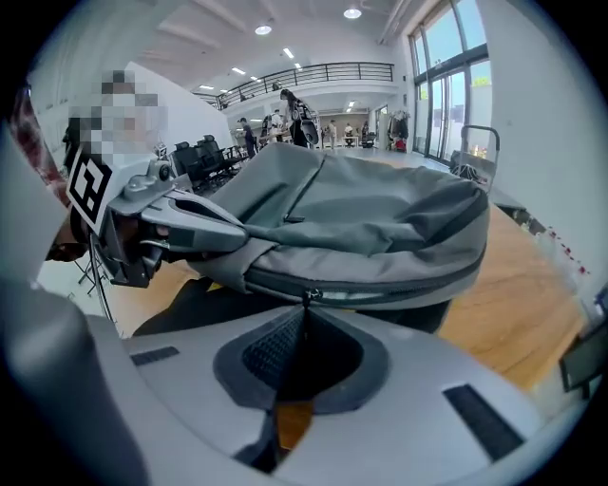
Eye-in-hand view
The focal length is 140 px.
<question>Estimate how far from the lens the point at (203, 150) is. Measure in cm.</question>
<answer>That's 250.3 centimeters.</answer>
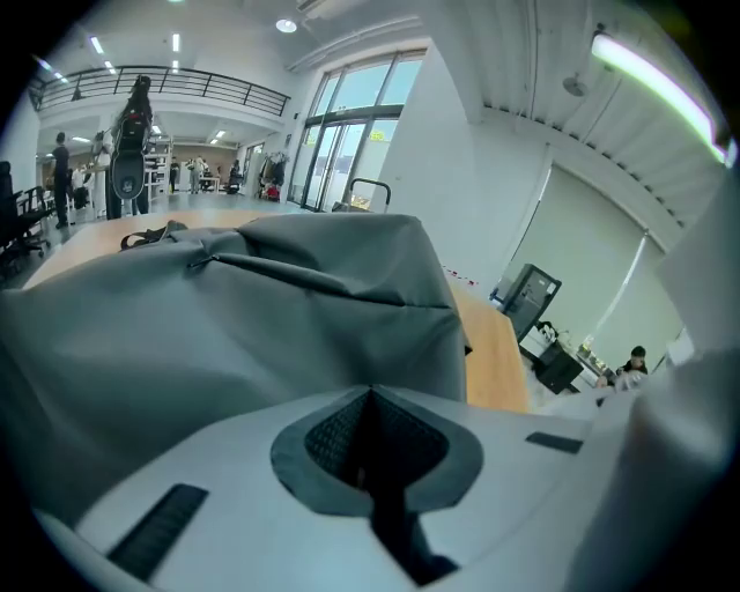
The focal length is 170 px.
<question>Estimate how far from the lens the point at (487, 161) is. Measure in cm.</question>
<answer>That's 175.2 centimeters.</answer>
